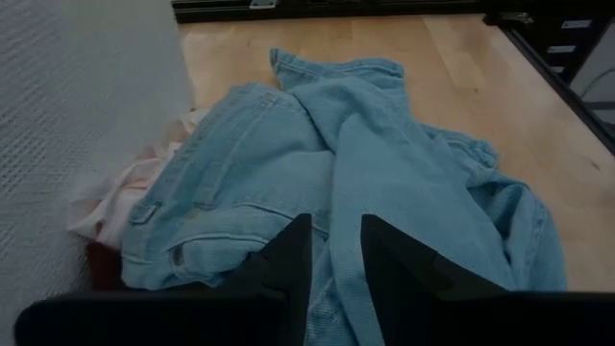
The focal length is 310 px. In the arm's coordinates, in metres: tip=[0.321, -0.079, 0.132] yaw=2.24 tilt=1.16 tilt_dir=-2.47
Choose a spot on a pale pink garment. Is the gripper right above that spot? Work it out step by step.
Pale pink garment: pixel (103, 202)
Going straight down, the gripper lands at: (334, 282)
Gap right in the picture ≈ -0.149 m
Gap up in the picture ≈ 0.071 m
Picture right, in the arm's axes = (cos(yaw), sin(yaw)) = (cos(2.24), sin(2.24)) = (-0.620, 0.784)
Picture up, in the arm's axes = (-sin(yaw), cos(yaw)) = (-0.784, -0.620)
Move = gap right * picture right + gap up * picture up = -0.149 * (-0.620, 0.784) + 0.071 * (-0.784, -0.620) = (0.037, -0.161) m
Goal = tip + move = (0.321, -0.079) + (0.037, -0.161) = (0.358, -0.240) m
Length of the move = sqrt(0.037^2 + (-0.161)^2) = 0.165 m
Lined up (within 0.02 m)? 0.165 >= 0.02, so no
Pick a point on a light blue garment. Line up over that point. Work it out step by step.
Light blue garment: pixel (317, 148)
Going straight down, the gripper lands at: (334, 282)
Gap right in the picture ≈ -0.005 m
Gap up in the picture ≈ 0.129 m
Picture right, in the arm's axes = (cos(yaw), sin(yaw)) = (cos(2.24), sin(2.24)) = (-0.620, 0.784)
Picture up, in the arm's axes = (-sin(yaw), cos(yaw)) = (-0.784, -0.620)
Move = gap right * picture right + gap up * picture up = -0.005 * (-0.620, 0.784) + 0.129 * (-0.784, -0.620) = (-0.098, -0.084) m
Goal = tip + move = (0.321, -0.079) + (-0.098, -0.084) = (0.223, -0.163) m
Length of the move = sqrt((-0.098)^2 + (-0.084)^2) = 0.129 m
Already lined up (within 0.02 m)? 0.129 >= 0.02, so no
